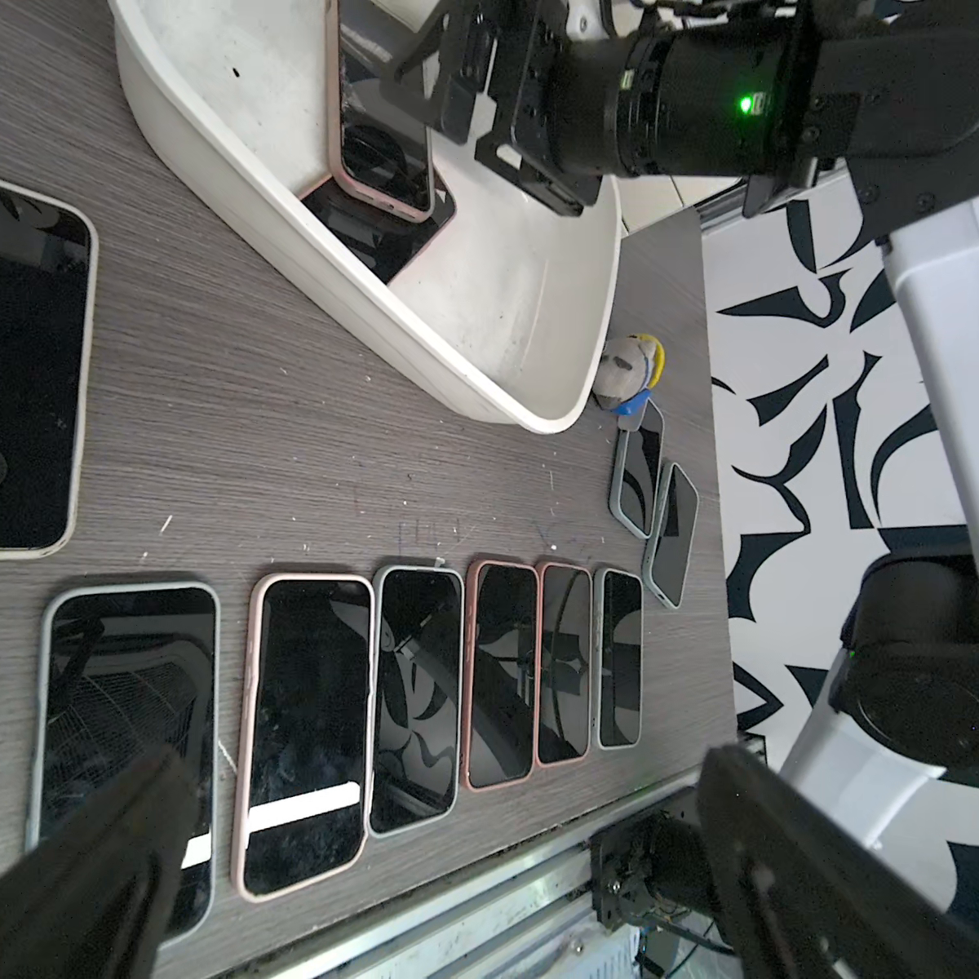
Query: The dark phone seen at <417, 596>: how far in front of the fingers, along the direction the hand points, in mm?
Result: 229 millimeters
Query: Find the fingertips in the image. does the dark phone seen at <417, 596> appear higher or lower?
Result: higher
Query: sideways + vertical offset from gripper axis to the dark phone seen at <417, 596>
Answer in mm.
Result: left: 10 millimeters and down: 146 millimeters
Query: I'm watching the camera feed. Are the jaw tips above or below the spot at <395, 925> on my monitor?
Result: above
